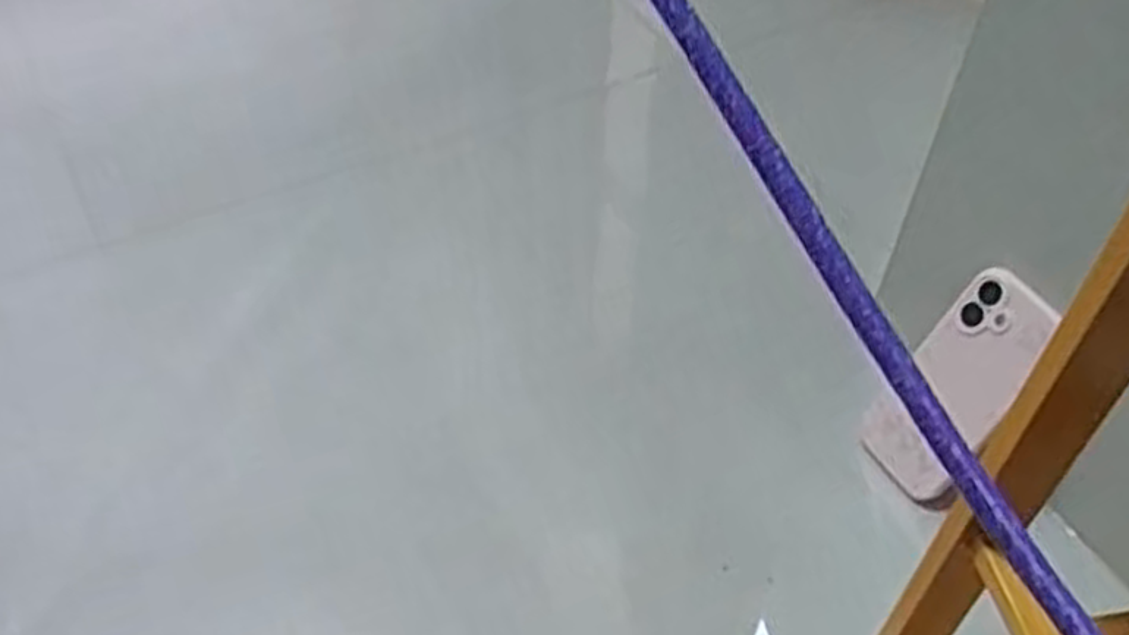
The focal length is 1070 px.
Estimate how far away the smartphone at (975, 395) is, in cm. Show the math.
Edges: (1024, 283), (893, 482)
Actual span across the view ≈ 15.7 cm
Span in the image = √((1024 − 893)² + (482 − 283)²) = 238 px
Depth = focal length × actual span / span in the image = 1070 × 15.7 / 238 = 70.6 cm
